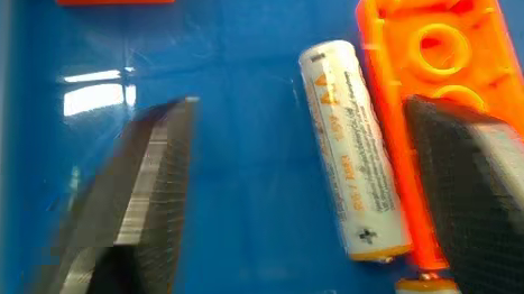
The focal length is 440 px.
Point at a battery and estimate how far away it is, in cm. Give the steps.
Location: (357, 166)
Edges: (325, 42), (381, 262)
Span in pixels = sqrt((381 - 325)**2 + (262 - 42)**2) = 227 px
True span ~ 5.2 cm
Distance from the camera = focal length * true span / span in pixels = 440 * 5.2 / 227 = 10.1 cm
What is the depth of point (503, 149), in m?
0.070
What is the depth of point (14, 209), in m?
0.105
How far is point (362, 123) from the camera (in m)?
0.102
